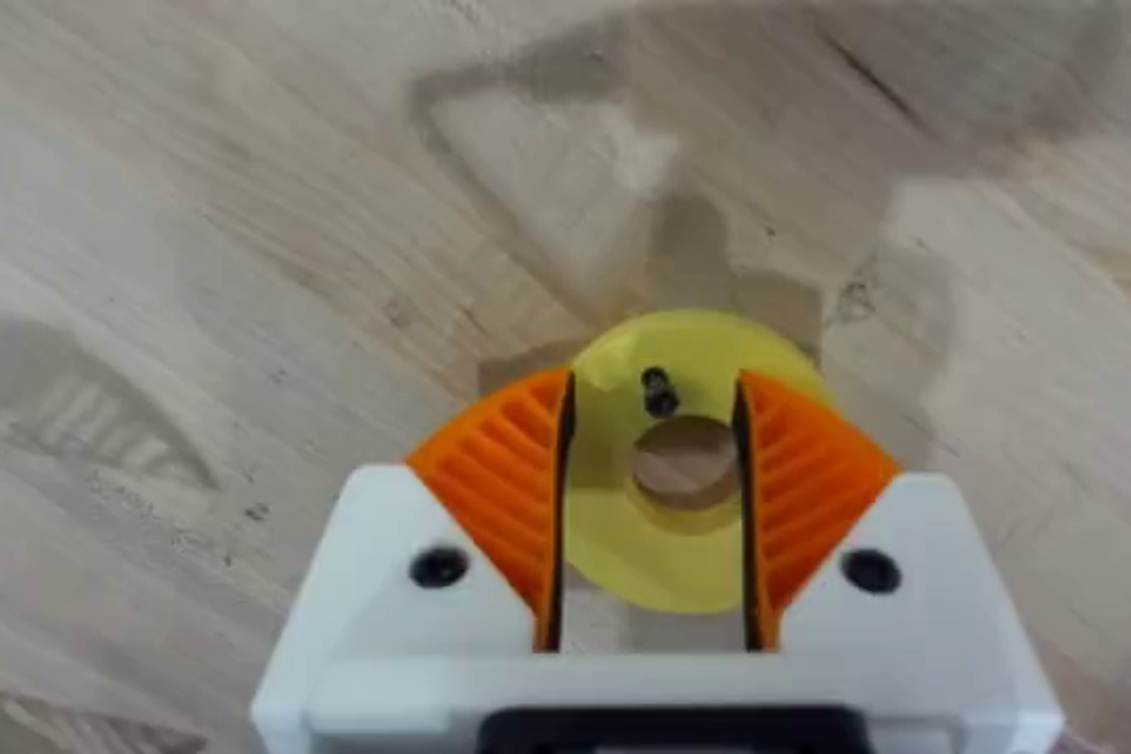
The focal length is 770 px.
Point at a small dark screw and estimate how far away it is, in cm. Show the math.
Location: (658, 392)
Endpoints: (645, 369), (669, 416)
Span in the image = √((669 - 645)² + (416 - 369)²) = 53 px
Real span ≈ 1.4 cm
Distance from the camera = focal length · real span / span in the image = 770 · 1.4 / 53 = 20.3 cm
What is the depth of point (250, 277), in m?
0.22
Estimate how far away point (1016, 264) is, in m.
0.21
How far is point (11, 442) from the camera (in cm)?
23.8
